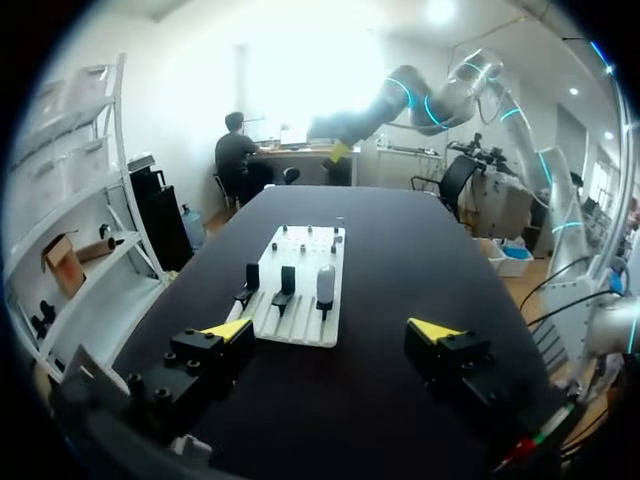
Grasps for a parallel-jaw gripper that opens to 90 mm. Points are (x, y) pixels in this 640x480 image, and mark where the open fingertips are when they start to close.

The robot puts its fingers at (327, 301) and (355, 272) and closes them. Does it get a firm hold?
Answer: No

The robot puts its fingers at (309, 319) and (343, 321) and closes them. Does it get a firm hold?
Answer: No

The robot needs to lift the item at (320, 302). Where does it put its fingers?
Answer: [[309, 291], [342, 293]]

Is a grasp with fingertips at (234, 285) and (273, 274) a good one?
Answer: Yes

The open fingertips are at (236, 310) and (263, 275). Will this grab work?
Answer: Yes

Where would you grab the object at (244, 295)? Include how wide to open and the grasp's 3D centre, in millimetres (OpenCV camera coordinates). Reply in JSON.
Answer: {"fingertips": [[235, 312], [262, 273]], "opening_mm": 90, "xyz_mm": [-123, 72, 304]}

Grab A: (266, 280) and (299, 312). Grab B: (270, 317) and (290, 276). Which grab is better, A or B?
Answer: B

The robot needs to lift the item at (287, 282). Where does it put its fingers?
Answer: [[268, 285], [310, 284]]

